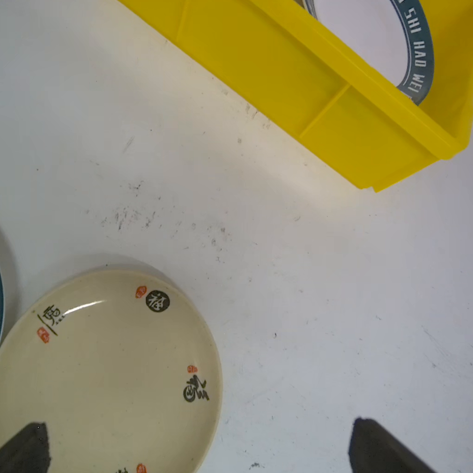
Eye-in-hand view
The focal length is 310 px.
Is the pointing axis of your fingers within 4 cm of the cream plate at pixel <107, 364>? No.
Ignoring left-right and up-down, how far ahead of the fingers along the tool axis is the yellow plastic bin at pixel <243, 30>? Give it in centimeters. Digits only. 24.9
How much does the wrist need to advance for the fingertips to be even with the cream plate at pixel <107, 364>? Give it in centimeters. Digits only. 10.8
The yellow plastic bin, left or right of the fingertips, and how much? Give it in centimeters. right: 3.8
on the wrist cam picture how far up or down is the yellow plastic bin from where the fingers aim
Give it in centimeters. up: 13.2
